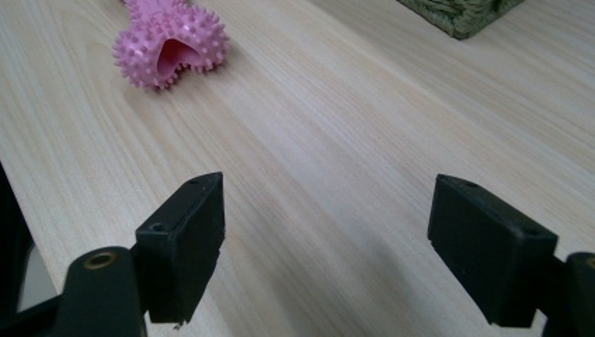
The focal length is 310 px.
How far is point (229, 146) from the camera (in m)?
0.15
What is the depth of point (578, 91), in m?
0.16
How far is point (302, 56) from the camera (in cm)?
17.7
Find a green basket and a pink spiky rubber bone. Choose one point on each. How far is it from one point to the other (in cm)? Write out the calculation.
Green basket: at (462, 17), depth ≈ 16.8 cm
Pink spiky rubber bone: at (174, 38), depth ≈ 15.2 cm
Difference in the image plane ≈ 15.4 cm
Depth difference = 16.8 − 15.2 = 1.6 cm
Straight-line distance = √(difference in the image plane² + depth difference²) = √(15.4² + 1.6²) = 15.5 cm
